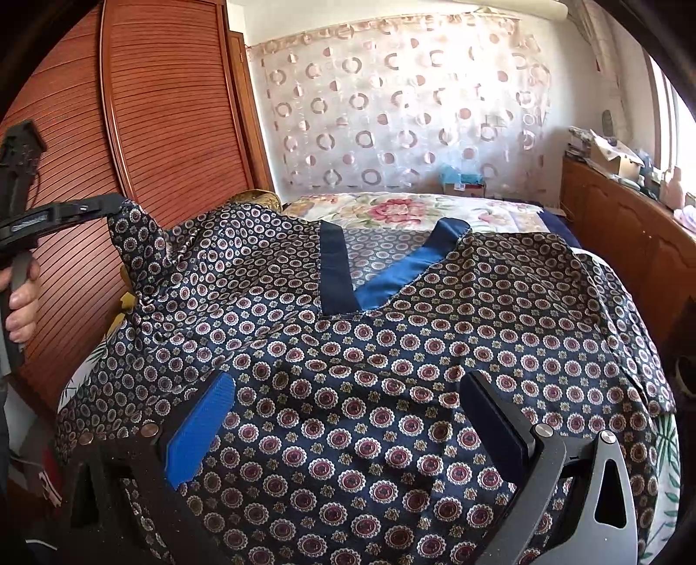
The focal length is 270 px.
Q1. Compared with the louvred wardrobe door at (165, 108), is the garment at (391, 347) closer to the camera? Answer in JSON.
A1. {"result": true}

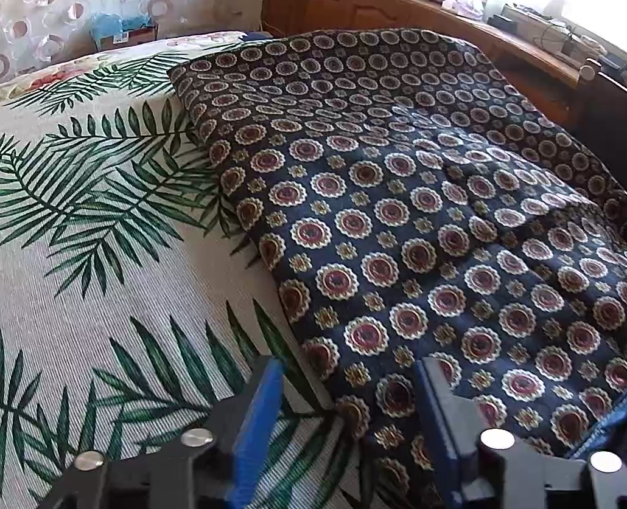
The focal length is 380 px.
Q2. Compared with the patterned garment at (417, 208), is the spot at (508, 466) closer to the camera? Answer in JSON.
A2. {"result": true}

